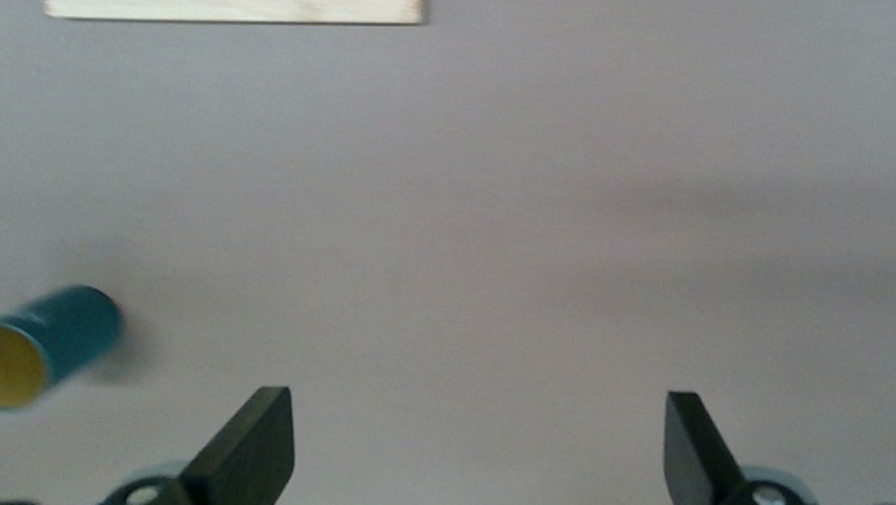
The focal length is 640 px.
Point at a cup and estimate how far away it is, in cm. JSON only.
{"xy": [51, 343], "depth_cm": 53.9}
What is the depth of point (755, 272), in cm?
59.2
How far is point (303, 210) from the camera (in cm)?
59.9
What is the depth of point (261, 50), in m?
0.574
